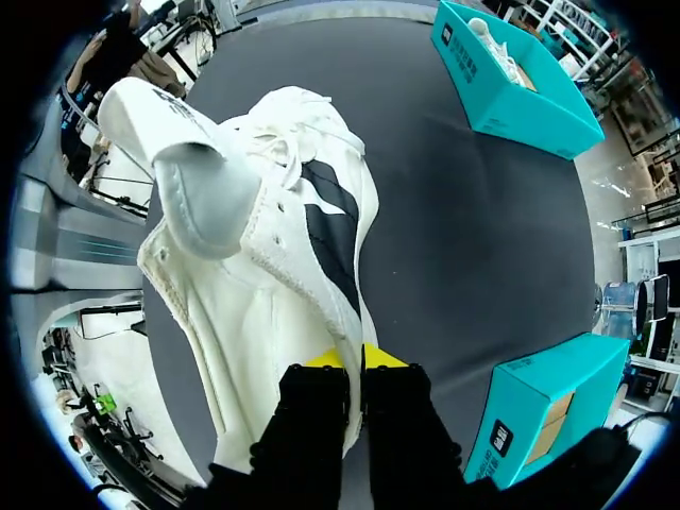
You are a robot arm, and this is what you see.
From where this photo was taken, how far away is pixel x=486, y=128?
I'd say 29 cm.
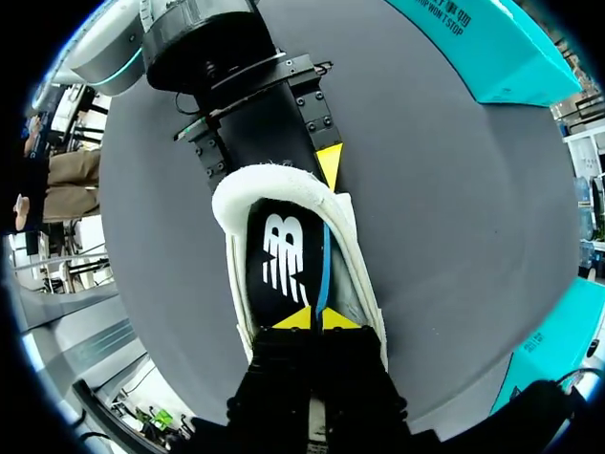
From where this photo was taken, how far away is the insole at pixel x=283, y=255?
I'd say 11 cm.
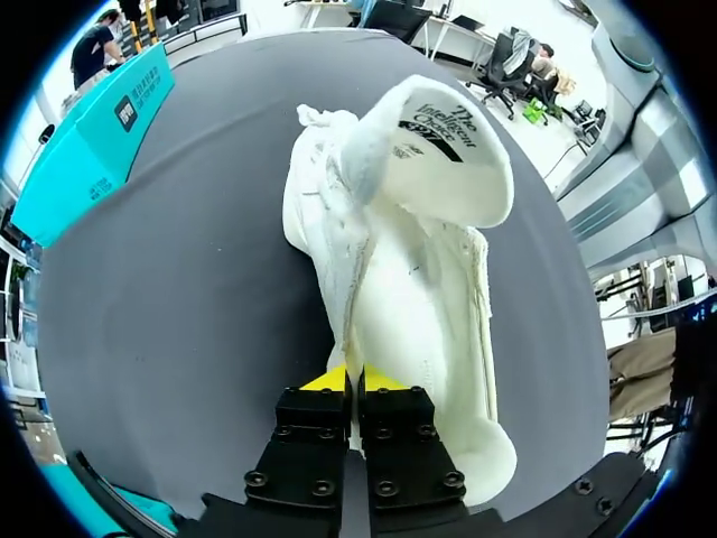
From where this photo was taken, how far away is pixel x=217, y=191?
I'd say 20 cm.
